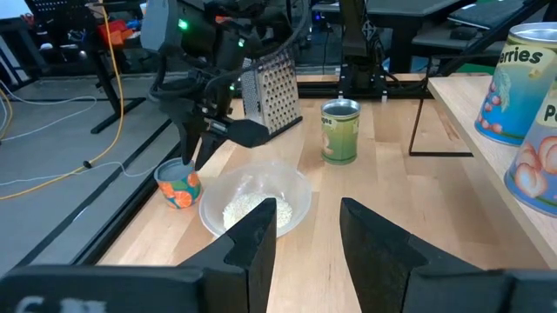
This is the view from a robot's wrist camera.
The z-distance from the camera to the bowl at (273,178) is forty-five centimetres.
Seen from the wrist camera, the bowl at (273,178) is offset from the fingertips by two centimetres left.
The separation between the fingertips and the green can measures forty-one centimetres.
